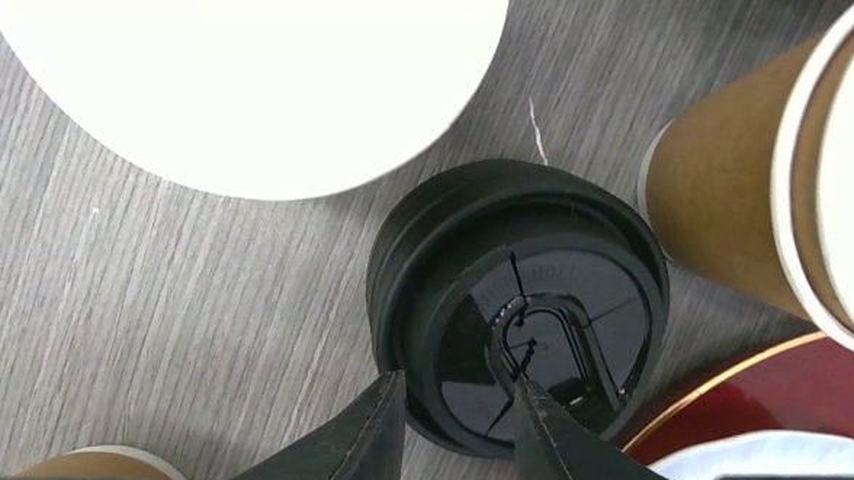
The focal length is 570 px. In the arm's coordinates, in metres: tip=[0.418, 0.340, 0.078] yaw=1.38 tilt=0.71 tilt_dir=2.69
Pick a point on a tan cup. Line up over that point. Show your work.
Tan cup: at (102, 461)
Spot straight below the gripper: (454, 389)
Error right in the image ~ -0.103 m
Error up in the image ~ -0.031 m
Image right, in the arm's axes = (cos(yaw), sin(yaw)) = (cos(1.38), sin(1.38)) = (0.190, 0.982)
Image up, in the arm's axes = (-sin(yaw), cos(yaw)) = (-0.982, 0.190)
Move = error right * image right + error up * image up = -0.103 * (0.190, 0.982) + (-0.031) * (-0.982, 0.190) = (0.011, -0.107) m
Goal = tip + move = (0.418, 0.340) + (0.011, -0.107) = (0.429, 0.233) m
Length of the move = sqrt(0.011**2 + (-0.107)**2) = 0.108 m
Lined up before moving (within 0.02 m)? 0.108 >= 0.02, so no
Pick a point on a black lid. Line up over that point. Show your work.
Black lid: at (511, 270)
Spot straight below the gripper: (454, 389)
Error right in the image ~ 0.013 m
Error up in the image ~ 0.032 m
Image right, in the arm's axes = (cos(yaw), sin(yaw)) = (cos(1.38), sin(1.38)) = (0.190, 0.982)
Image up, in the arm's axes = (-sin(yaw), cos(yaw)) = (-0.982, 0.190)
Move = error right * image right + error up * image up = 0.013 * (0.190, 0.982) + 0.032 * (-0.982, 0.190) = (-0.029, 0.019) m
Goal = tip + move = (0.418, 0.340) + (-0.029, 0.019) = (0.389, 0.359) m
Length of the move = sqrt((-0.029)**2 + 0.019**2) = 0.035 m
Lined up before moving (within 0.02 m)? 0.035 >= 0.02, so no
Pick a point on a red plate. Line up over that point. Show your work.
Red plate: at (805, 383)
Spot straight below the gripper: (454, 389)
Error right in the image ~ 0.156 m
Error up in the image ~ -0.021 m
Image right, in the arm's axes = (cos(yaw), sin(yaw)) = (cos(1.38), sin(1.38)) = (0.190, 0.982)
Image up, in the arm's axes = (-sin(yaw), cos(yaw)) = (-0.982, 0.190)
Move = error right * image right + error up * image up = 0.156 * (0.190, 0.982) + (-0.021) * (-0.982, 0.190) = (0.050, 0.149) m
Goal = tip + move = (0.418, 0.340) + (0.050, 0.149) = (0.468, 0.489) m
Length of the move = sqrt(0.050**2 + 0.149**2) = 0.157 m
Lined up before moving (within 0.02 m)? 0.157 >= 0.02, so no
